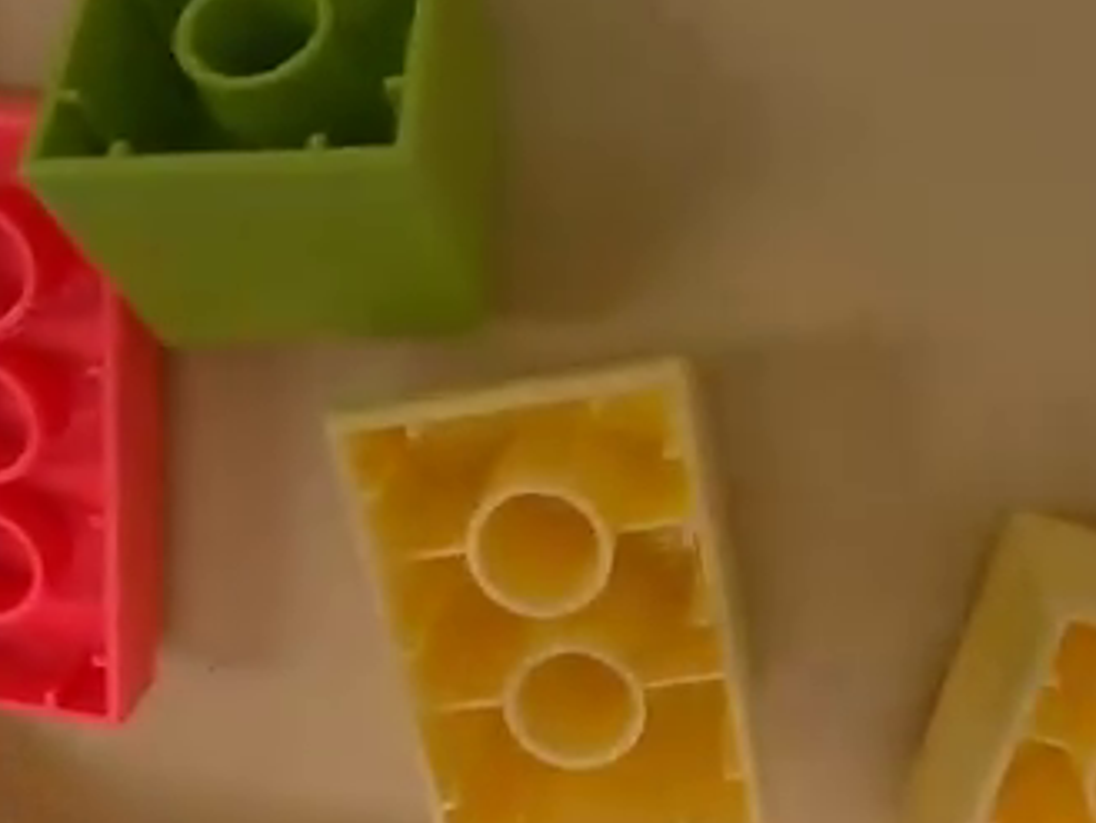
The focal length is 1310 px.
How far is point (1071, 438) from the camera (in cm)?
13.3
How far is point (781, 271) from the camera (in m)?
0.13
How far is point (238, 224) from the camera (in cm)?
10.8
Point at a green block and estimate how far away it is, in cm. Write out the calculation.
Location: (258, 28)
Edges: (38, 123), (494, 97)
Span in pixels = √((494 − 38)² + (123 − 97)²) = 457 px
True span ≈ 4.0 cm
Depth = focal length × true span ÷ span in pixels = 1310 × 4.0 ÷ 457 = 11.5 cm
